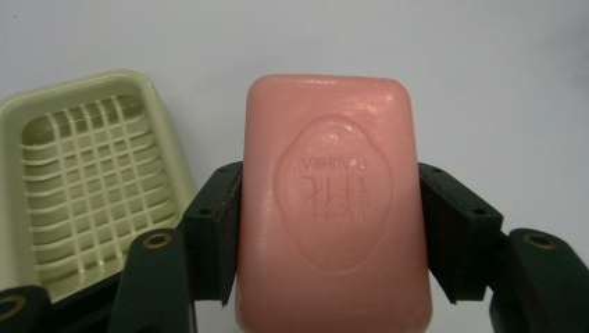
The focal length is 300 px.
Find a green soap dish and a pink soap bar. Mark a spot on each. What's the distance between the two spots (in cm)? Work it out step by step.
Green soap dish: pixel (96, 186), depth ≈ 16.2 cm
Pink soap bar: pixel (334, 276), depth ≈ 6.9 cm
Difference in the image plane ≈ 11.7 cm
Depth difference = 16.2 - 6.9 = 9.3 cm
Distance = √(difference in the image plane² + depth difference²) = √(11.7² + 9.3²) = 14.9 cm
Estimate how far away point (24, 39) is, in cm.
21.5
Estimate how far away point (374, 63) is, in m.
0.240
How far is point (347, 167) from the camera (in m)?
0.074
